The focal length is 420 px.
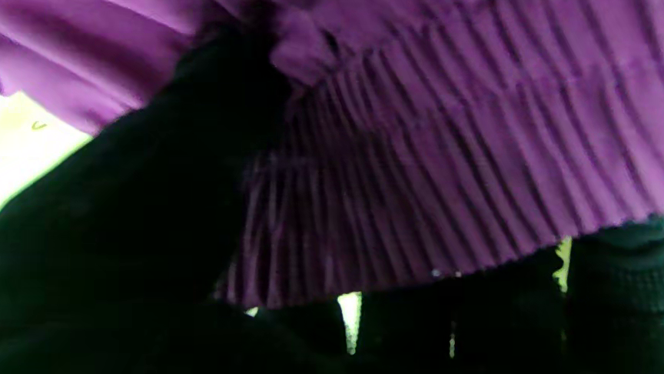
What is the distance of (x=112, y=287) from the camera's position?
0.063 m

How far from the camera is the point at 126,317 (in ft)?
0.200

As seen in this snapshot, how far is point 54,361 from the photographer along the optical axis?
5.6 centimetres

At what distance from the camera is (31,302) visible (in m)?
0.059

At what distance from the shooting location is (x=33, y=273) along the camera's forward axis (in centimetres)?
6.0

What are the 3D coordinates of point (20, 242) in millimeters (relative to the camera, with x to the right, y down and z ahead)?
(-40, 7, 61)

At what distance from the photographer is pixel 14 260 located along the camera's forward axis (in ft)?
0.197

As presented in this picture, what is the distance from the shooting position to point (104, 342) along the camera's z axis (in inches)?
2.28

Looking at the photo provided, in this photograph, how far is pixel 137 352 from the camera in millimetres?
58

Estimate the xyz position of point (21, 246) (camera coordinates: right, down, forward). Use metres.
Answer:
(-0.040, 0.008, 0.061)

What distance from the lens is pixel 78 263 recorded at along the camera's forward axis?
62mm
